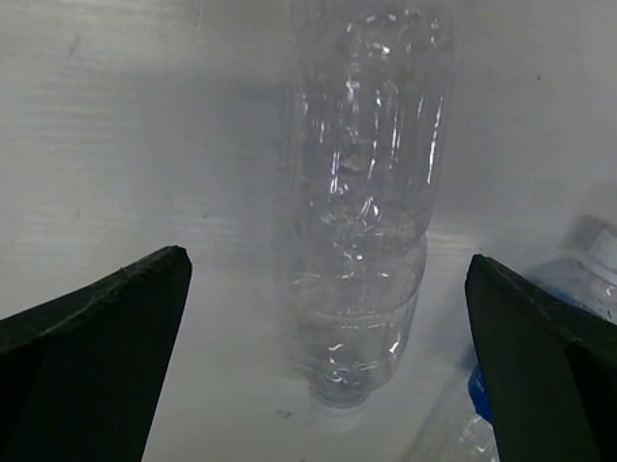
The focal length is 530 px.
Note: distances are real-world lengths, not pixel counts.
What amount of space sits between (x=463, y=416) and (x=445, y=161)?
0.169 m

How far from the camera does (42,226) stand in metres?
0.237

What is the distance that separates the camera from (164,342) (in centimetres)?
13.9

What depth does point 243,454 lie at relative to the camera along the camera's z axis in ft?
1.021

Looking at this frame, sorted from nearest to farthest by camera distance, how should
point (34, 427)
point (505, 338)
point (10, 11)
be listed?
point (34, 427) → point (505, 338) → point (10, 11)

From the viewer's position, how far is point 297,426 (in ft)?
1.013

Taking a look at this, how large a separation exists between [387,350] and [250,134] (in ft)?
0.468

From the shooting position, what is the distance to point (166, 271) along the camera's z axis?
0.137 metres

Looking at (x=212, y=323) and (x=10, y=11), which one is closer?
(x=10, y=11)

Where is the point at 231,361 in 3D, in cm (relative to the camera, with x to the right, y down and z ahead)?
(-3.9, 6.7, 28.2)

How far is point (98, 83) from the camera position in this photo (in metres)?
0.215

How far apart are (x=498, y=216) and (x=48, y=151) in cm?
21.2

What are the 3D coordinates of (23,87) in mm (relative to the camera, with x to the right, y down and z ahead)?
(-111, -56, 212)

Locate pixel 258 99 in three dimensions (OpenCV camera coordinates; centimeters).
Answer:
(-2.1, -5.6, 22.7)

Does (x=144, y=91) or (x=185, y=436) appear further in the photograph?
(x=185, y=436)

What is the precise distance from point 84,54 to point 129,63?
0.054 feet

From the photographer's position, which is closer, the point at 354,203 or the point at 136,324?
the point at 136,324

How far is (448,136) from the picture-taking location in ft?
0.812

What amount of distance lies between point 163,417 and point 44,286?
0.311ft

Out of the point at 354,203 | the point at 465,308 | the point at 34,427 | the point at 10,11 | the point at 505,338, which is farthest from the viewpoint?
the point at 465,308

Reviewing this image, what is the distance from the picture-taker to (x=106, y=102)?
21.9 centimetres

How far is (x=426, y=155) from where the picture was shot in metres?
0.250
